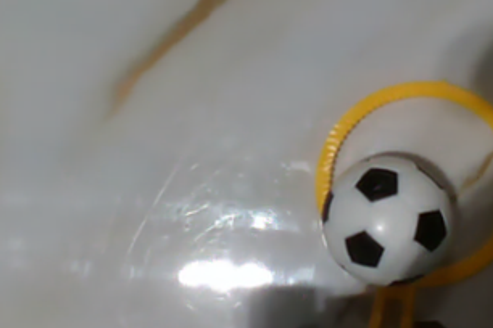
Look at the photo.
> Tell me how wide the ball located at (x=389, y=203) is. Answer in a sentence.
From the image, the width of the ball located at (x=389, y=203) is estimated at 3.3 centimetres.
